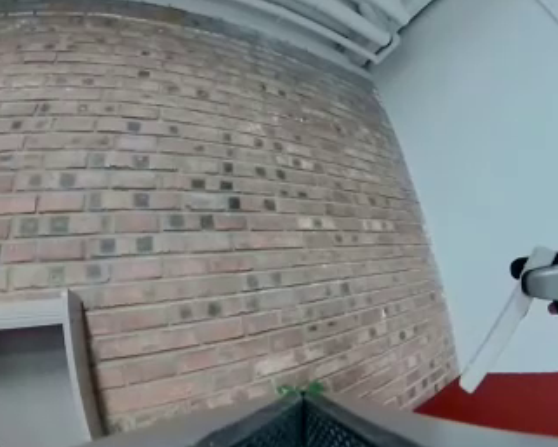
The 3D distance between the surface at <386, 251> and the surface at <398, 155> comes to 67.2 cm.
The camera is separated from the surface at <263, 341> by 66.2 cm.
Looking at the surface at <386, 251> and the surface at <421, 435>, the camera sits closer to the surface at <421, 435>.
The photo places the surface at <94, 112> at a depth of 67.2 cm.
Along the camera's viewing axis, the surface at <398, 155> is 142.1 cm out.
